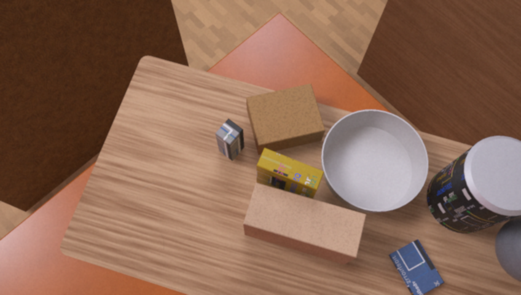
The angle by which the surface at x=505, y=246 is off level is 74°.
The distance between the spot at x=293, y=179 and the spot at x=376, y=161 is 5 in.
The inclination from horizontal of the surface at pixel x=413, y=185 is 79°.
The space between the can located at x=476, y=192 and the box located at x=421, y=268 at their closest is 1 in.
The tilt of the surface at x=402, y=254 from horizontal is 0°.
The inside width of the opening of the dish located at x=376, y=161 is 4 in.
